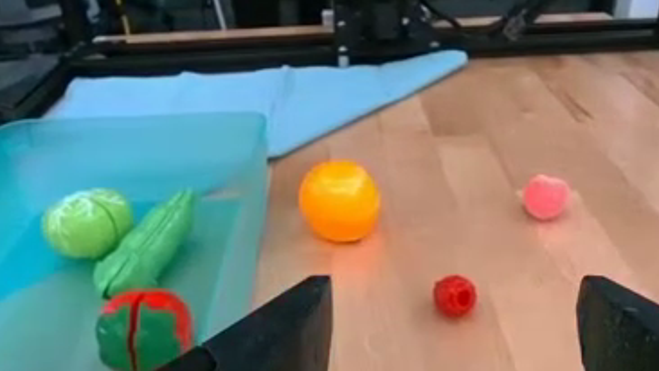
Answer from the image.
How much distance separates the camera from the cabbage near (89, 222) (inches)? Approximately 14.0 inches.
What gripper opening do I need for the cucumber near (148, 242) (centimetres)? Approximately 3.4 centimetres.
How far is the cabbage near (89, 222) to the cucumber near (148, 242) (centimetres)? Approximately 4.2 centimetres.
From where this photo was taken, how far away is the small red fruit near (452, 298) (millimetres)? Approximately 329 millimetres.
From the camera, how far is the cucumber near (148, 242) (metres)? Approximately 0.350 metres.
